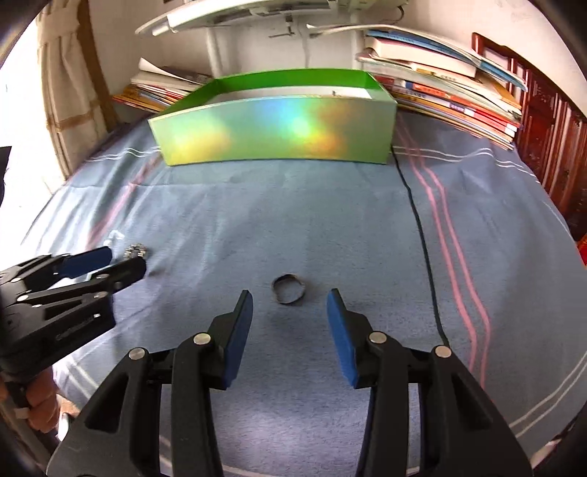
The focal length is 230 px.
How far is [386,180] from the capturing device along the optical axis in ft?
0.667

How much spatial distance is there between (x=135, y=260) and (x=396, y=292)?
7.29 inches

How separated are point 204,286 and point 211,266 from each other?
17 millimetres

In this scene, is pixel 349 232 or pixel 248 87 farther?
pixel 248 87

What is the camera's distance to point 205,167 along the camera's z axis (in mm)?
247

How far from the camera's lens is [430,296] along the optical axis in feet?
0.410

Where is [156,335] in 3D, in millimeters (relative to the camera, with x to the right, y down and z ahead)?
(-89, 65, 122)

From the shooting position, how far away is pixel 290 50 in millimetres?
430

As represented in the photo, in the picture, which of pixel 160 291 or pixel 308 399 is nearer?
pixel 308 399

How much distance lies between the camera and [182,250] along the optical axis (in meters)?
0.168

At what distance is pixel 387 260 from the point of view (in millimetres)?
147

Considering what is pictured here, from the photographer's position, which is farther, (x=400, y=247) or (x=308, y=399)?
(x=400, y=247)

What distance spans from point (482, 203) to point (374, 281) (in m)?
0.167

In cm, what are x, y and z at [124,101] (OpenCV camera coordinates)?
(-46.1, -38.1, 41.4)

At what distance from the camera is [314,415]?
89mm

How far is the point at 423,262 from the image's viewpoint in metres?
0.142

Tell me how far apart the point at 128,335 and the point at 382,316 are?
174 mm
